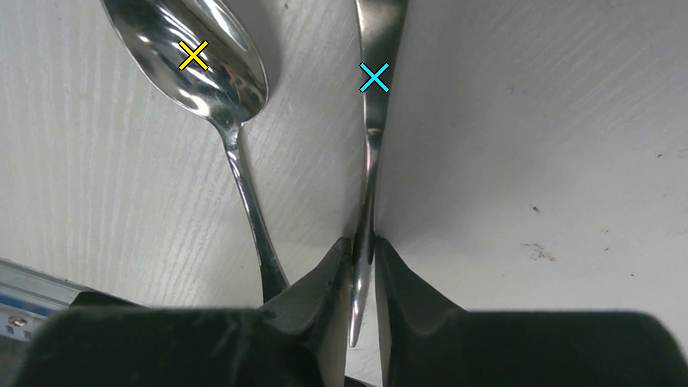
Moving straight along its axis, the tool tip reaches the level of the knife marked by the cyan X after 0.8 centimetres.
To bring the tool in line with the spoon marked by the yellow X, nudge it left.
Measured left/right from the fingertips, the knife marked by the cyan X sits 0.4 centimetres right.
